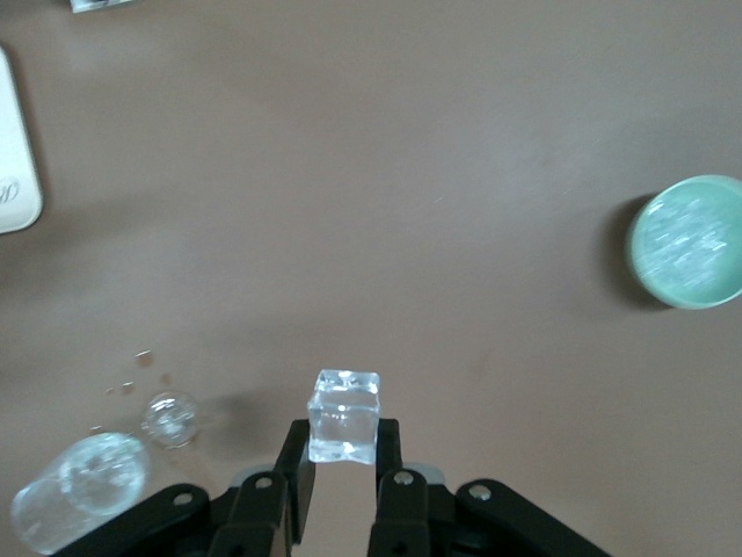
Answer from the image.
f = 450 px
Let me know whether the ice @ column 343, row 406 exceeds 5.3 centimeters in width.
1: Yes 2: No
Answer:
2: No
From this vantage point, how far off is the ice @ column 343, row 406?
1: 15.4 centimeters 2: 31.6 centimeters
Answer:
1: 15.4 centimeters
